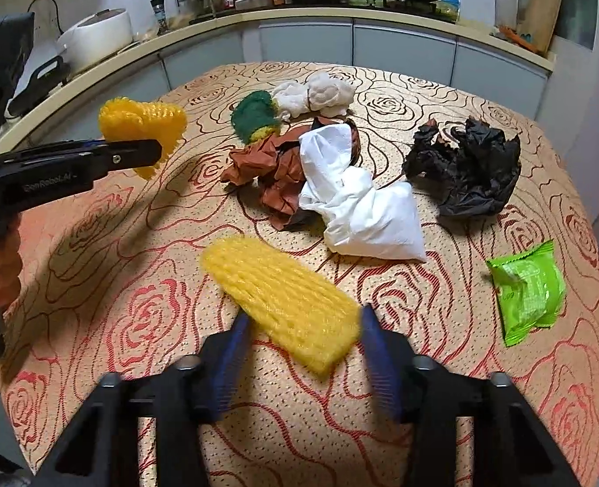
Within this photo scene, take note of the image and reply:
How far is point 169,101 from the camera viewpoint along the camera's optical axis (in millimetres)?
370

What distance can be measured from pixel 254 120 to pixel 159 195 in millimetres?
104

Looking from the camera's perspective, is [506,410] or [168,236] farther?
[168,236]

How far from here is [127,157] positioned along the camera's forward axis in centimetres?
13.6

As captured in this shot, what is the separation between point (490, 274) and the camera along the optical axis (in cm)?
13.7

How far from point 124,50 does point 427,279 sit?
3.657 feet

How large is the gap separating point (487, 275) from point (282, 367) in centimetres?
13.2

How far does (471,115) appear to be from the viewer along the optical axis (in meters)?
0.275

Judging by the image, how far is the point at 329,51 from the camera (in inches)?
31.60

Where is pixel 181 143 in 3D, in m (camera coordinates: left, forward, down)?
(0.128, 0.260, -0.108)

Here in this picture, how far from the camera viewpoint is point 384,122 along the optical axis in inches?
9.99

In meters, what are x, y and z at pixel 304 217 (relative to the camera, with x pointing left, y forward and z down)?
(-0.003, 0.160, -0.015)

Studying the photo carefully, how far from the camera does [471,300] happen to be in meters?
0.129

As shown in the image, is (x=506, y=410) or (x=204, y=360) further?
(x=204, y=360)

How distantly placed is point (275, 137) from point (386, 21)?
893 millimetres

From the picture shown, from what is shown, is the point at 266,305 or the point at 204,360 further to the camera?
the point at 266,305

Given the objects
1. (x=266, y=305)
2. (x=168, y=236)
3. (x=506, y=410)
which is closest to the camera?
(x=506, y=410)

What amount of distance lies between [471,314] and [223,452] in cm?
14.4

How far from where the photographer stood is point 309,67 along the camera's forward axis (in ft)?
1.323

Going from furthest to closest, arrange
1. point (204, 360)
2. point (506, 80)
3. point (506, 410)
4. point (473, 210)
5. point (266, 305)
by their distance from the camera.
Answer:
point (506, 80) > point (473, 210) > point (266, 305) > point (204, 360) > point (506, 410)

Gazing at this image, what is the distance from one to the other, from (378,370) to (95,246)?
0.219 meters

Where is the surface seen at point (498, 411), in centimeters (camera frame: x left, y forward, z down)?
(-5.6, 4.9, 4.7)

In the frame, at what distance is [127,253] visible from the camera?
168mm
